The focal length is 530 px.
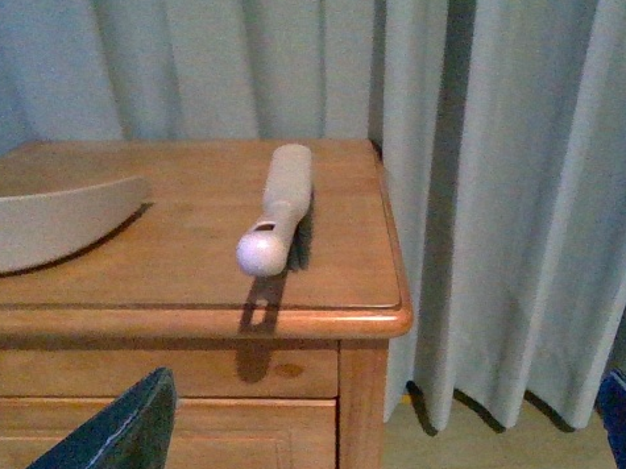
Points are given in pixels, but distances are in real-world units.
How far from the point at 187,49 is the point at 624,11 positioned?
20.42 inches

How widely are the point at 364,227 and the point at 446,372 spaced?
1.467 feet

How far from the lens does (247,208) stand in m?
0.527

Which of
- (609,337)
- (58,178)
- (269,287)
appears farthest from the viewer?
(609,337)

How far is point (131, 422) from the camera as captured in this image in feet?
0.271

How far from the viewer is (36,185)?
61.6cm

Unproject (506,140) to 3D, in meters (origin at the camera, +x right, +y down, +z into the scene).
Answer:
(0.263, -0.128, 0.707)

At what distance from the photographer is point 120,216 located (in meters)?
0.487

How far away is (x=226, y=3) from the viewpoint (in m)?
0.644

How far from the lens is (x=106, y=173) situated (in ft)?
2.085

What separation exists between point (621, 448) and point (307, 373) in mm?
333

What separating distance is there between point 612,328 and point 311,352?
23.30 inches

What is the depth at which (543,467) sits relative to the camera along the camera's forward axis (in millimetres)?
837

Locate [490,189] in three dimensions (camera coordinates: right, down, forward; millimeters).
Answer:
(251, -64, 733)

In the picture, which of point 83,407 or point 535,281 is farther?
point 535,281

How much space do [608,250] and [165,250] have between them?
630 mm

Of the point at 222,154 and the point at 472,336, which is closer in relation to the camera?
the point at 222,154

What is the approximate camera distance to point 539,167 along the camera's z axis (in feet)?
2.336

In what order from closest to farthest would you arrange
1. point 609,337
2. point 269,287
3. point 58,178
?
point 269,287, point 58,178, point 609,337

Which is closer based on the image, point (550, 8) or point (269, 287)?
point (269, 287)

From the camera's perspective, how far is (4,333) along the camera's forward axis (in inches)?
15.32

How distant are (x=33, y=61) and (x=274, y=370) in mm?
538

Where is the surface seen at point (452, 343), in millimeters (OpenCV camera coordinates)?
(219, 170, 801)
